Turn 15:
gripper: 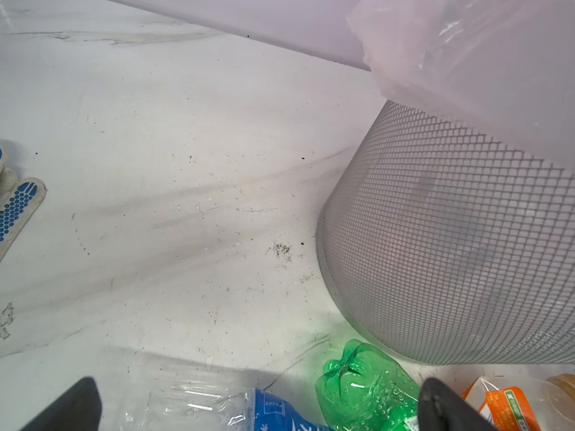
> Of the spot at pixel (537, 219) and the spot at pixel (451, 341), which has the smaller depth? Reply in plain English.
The spot at pixel (537, 219) is the nearer one.
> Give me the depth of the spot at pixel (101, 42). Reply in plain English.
Roughly 38.3 cm.
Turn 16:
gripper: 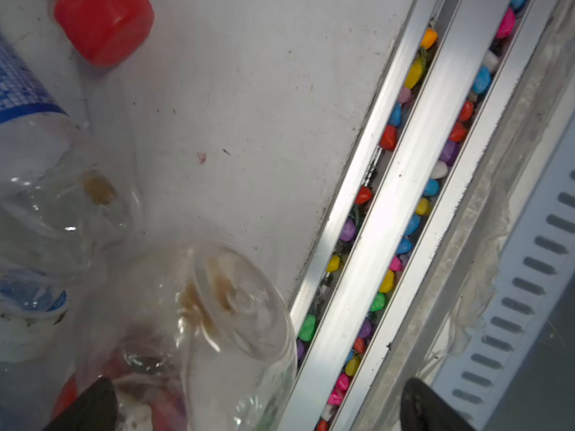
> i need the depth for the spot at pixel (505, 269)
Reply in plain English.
17.1 cm.
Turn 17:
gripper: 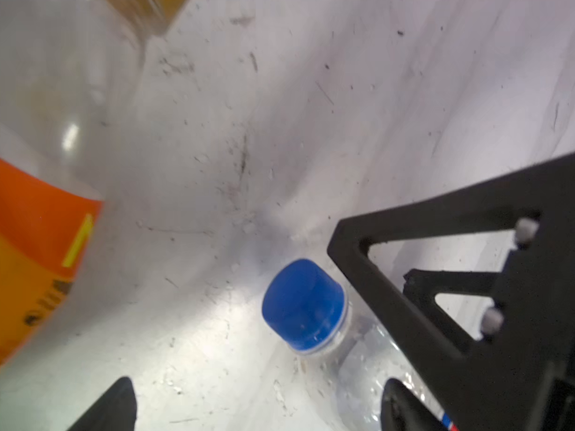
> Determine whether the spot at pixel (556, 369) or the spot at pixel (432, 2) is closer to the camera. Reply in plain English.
Closer: the spot at pixel (556, 369)
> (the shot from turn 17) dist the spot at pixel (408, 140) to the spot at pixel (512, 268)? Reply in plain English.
12.7 cm
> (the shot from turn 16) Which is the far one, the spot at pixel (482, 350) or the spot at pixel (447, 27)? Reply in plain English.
Probably the spot at pixel (482, 350).
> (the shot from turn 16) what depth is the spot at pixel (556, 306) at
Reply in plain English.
I'd estimate 17.8 cm.
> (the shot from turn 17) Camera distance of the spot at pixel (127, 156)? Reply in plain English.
It's roughly 12.0 cm from the lens.
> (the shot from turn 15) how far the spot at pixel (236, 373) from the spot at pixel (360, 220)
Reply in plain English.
Best guess: 16.0 cm.
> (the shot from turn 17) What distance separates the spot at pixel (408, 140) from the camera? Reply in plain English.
Roughly 19.0 cm from the viewpoint.
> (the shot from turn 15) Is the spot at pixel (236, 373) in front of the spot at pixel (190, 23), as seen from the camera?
yes
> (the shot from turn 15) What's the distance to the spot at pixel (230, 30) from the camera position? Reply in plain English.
It's roughly 49.4 cm from the lens.
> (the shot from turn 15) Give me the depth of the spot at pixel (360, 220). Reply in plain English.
Close to 26.5 cm.
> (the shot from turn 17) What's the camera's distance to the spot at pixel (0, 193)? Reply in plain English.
Somewhere near 7.5 cm.
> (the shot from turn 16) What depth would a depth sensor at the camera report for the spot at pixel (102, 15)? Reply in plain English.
About 10.3 cm.
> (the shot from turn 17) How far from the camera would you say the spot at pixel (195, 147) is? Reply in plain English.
Roughly 13.3 cm from the viewpoint.
